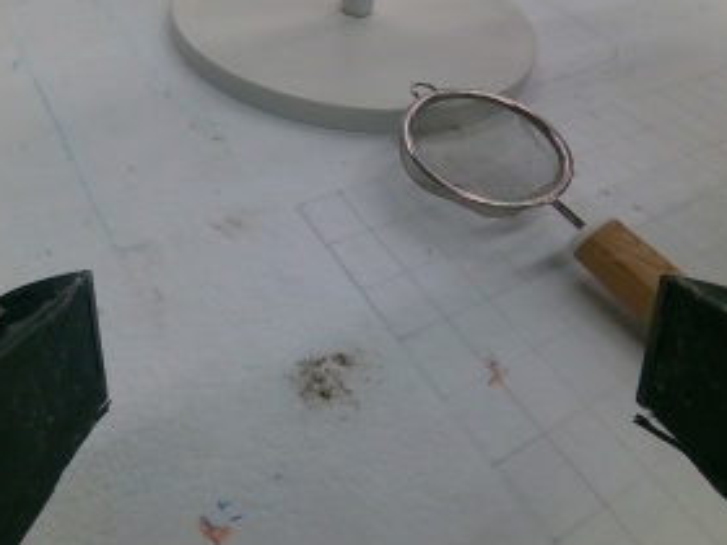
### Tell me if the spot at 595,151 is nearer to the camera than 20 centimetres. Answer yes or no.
No

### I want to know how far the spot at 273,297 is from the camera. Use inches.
7.6 inches

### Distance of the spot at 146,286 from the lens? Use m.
0.187 metres

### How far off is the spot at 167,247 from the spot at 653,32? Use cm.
35.5 centimetres

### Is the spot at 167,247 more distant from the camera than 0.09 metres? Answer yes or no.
Yes

